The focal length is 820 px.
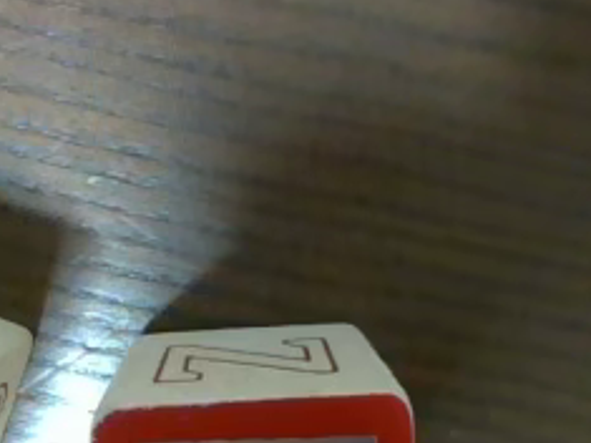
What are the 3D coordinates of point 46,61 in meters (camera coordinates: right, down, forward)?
(-0.031, -0.020, 0.102)

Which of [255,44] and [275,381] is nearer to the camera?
[275,381]

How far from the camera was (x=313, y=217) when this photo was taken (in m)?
0.103

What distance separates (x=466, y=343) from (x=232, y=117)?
4.1 cm

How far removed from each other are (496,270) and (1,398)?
0.064 m

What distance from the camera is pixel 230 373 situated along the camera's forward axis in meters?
0.084

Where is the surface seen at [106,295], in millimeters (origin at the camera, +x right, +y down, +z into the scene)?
(-25, 10, 104)

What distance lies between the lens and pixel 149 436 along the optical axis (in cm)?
7.4

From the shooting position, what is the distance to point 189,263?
0.104 metres

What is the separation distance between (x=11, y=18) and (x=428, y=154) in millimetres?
55

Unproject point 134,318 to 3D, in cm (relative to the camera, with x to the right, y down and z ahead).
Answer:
(-2.1, 1.3, 10.4)

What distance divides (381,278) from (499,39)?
0.105 feet

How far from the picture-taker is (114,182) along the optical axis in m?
0.103

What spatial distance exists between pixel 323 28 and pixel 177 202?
28mm

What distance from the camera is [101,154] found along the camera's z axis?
103 mm

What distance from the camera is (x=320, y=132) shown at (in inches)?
4.03

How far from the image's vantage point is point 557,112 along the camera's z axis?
102 millimetres

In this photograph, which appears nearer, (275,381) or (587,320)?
(275,381)

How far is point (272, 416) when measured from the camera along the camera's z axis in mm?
76

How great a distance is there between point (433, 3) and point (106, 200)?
0.154 feet
